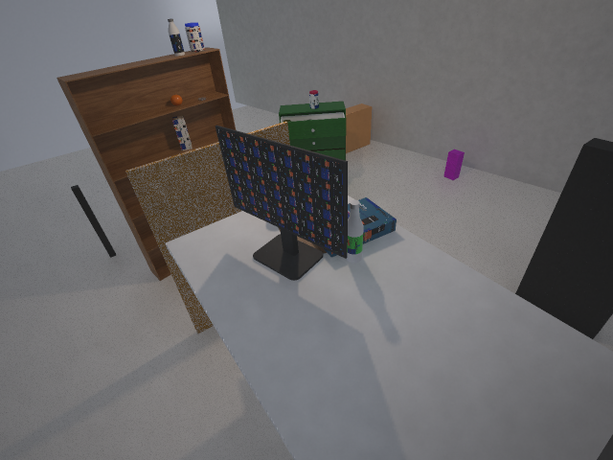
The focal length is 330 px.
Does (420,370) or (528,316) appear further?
(528,316)

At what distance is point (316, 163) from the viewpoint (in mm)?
870

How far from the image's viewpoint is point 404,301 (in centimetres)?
101.1

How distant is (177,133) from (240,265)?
1.372 m

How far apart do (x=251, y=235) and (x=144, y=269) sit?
1622mm

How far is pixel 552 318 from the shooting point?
0.927 m

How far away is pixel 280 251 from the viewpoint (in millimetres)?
1218

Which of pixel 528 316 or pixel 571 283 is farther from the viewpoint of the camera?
pixel 571 283

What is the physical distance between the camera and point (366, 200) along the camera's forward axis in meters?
1.366

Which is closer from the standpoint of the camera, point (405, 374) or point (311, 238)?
point (405, 374)

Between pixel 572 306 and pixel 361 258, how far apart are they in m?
1.484

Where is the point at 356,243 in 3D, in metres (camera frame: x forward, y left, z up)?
(1.108, -0.167, -0.046)

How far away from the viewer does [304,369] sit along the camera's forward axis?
0.858 meters

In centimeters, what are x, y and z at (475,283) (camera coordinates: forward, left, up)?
(104.8, -53.3, -16.8)

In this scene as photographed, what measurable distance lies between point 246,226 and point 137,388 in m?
1.168

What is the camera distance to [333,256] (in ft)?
3.899

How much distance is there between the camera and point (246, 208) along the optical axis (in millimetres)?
1215
